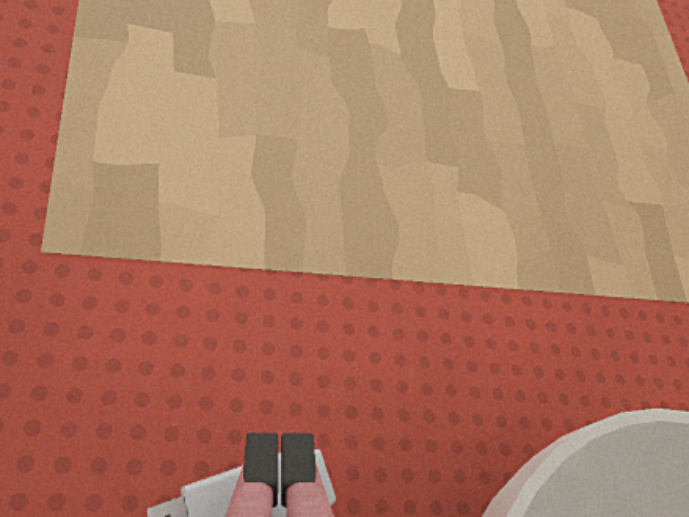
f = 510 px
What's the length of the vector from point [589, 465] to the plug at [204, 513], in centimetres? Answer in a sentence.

Taking depth into account, point [589, 465] and the plug at [204, 513] are 10.6 centimetres apart.

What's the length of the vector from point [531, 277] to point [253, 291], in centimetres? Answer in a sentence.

Taking depth into account, point [531, 277] and point [253, 291] are 10.4 centimetres apart.

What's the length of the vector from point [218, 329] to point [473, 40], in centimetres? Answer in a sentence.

Taking depth into account, point [218, 329] and point [473, 40] are 17.5 centimetres apart.

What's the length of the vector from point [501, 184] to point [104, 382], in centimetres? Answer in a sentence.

Taking depth into account, point [501, 184] and point [104, 382] are 16.0 centimetres apart.

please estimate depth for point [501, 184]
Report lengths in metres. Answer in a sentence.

From where the picture was taken, point [501, 184] is about 0.210 metres away.

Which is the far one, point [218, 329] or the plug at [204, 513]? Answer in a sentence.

Looking at point [218, 329] and the plug at [204, 513], the one further back is point [218, 329].

